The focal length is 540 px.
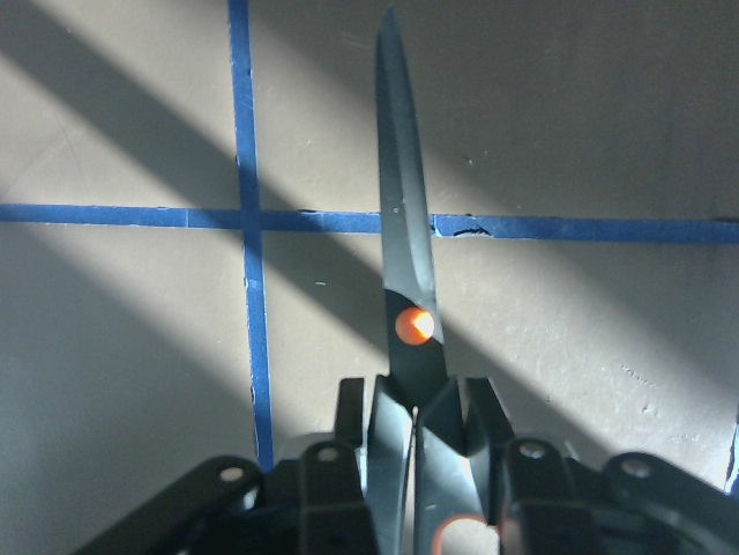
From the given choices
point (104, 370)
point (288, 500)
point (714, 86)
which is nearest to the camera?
point (288, 500)

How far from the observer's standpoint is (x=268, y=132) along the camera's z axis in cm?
25.5

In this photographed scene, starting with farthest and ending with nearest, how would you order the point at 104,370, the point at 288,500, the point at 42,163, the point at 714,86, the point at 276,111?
the point at 104,370 → the point at 42,163 → the point at 276,111 → the point at 714,86 → the point at 288,500

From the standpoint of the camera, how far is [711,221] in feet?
0.752

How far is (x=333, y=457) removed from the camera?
4.32 inches

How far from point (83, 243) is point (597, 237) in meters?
0.259

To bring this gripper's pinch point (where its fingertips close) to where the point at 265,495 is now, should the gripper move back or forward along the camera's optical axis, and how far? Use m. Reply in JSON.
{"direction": "back", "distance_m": 0.053}

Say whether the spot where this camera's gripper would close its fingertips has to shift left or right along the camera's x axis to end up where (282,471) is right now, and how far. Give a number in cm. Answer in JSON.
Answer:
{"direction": "left", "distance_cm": 3.1}

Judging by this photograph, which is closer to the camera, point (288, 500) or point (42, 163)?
point (288, 500)

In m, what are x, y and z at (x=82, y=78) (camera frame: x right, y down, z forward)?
(-0.146, -0.098, 0.266)

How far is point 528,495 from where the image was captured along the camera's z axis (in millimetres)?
94

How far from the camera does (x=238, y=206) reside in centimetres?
26.7

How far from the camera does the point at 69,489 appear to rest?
0.331m

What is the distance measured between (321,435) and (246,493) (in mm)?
25

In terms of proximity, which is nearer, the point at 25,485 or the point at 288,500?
the point at 288,500

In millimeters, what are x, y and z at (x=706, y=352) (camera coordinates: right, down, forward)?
(148, 34, 243)

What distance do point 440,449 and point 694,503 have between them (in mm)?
62

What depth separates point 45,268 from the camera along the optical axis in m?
0.296

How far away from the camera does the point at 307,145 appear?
253mm

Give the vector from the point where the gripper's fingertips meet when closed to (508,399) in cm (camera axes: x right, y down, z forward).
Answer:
(5.2, 2.2, 10.6)

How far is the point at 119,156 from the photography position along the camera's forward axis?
0.892ft

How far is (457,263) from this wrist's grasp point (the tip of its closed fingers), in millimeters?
107

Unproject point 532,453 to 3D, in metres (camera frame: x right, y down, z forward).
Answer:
(0.031, 0.036, 0.110)

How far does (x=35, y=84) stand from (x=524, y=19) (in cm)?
23.9

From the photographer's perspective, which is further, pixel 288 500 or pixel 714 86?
pixel 714 86

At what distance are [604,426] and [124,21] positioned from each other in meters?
0.300

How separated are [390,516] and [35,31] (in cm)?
28.0
